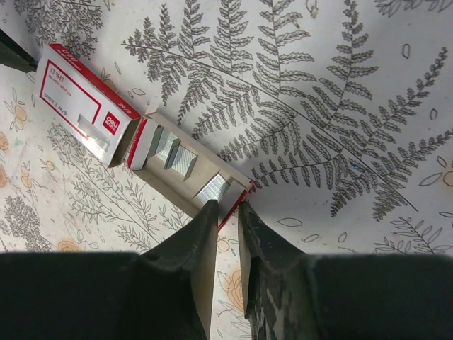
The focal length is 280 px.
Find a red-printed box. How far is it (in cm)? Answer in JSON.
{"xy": [96, 116], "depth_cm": 15.8}
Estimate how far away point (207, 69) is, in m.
0.134
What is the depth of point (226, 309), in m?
0.185
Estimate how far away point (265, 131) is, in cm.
13.3
